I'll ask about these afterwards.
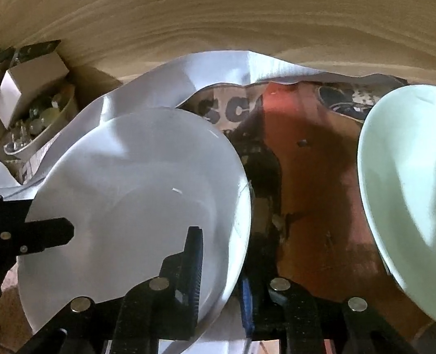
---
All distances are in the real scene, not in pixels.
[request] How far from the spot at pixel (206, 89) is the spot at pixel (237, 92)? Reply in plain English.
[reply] About 2.9 cm apart.
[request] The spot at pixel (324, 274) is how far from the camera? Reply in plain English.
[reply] 11.9 cm from the camera.
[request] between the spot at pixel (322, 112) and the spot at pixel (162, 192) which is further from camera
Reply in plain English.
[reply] The spot at pixel (322, 112) is farther.
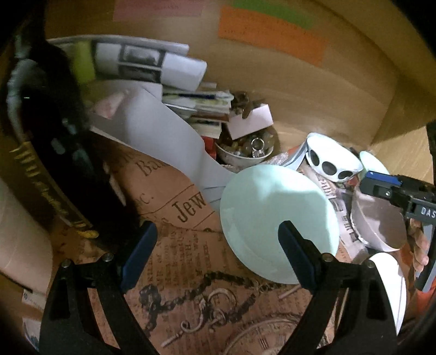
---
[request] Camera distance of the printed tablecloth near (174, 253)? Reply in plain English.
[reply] 16.4 cm.
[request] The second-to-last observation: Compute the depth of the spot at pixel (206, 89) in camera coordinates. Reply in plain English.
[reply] 21.8 cm, roughly.
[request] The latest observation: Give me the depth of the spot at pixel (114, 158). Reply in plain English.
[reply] Estimated at 13.6 cm.
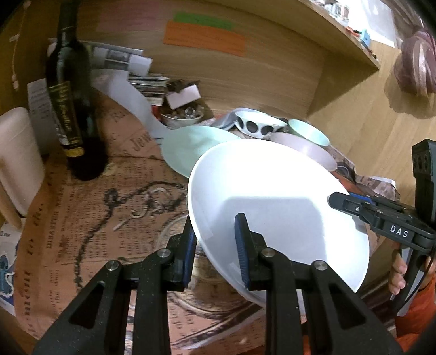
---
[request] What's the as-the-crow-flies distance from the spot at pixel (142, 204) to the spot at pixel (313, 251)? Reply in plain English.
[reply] Straight line: 20.5 cm.
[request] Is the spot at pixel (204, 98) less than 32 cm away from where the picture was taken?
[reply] no
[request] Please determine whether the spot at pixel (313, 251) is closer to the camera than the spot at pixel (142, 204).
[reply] yes
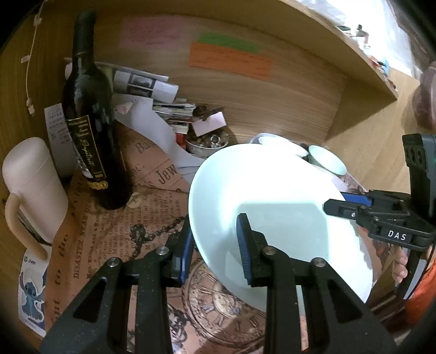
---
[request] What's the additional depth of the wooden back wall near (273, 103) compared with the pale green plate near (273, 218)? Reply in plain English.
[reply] Looks like 27.9 cm.
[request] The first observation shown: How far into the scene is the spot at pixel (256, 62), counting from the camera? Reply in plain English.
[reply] Somewhere near 18.7 cm.
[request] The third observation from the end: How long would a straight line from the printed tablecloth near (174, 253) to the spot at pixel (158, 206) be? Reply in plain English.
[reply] Looks like 5.5 cm.
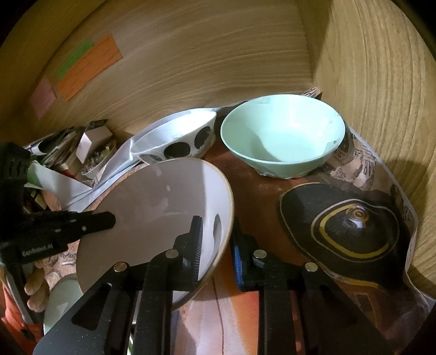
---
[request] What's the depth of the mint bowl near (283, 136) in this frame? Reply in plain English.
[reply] The depth is 21.0 cm.
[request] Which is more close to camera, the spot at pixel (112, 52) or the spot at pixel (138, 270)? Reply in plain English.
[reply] Looks like the spot at pixel (138, 270).
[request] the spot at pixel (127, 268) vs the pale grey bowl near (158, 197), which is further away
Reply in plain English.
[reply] Looks like the pale grey bowl near (158, 197).
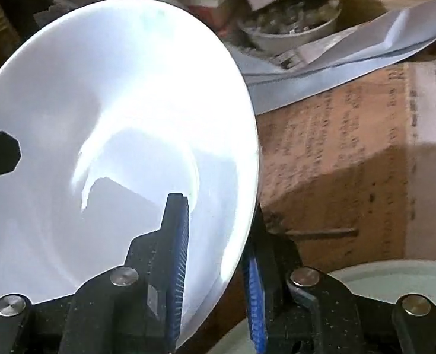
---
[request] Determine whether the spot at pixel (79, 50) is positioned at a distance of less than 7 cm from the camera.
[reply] no
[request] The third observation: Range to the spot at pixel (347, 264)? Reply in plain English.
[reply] Approximately 11.4 cm.
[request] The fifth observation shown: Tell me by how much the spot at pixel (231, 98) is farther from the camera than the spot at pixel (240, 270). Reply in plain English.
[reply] by 20.0 cm
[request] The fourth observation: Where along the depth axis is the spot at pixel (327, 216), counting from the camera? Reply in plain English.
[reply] Close to 15.1 cm.
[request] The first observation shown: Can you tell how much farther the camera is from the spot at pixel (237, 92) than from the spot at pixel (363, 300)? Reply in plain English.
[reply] Estimated 15.0 cm.
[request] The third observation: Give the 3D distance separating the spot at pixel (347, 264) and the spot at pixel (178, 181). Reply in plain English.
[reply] Around 24.6 cm, point to point.
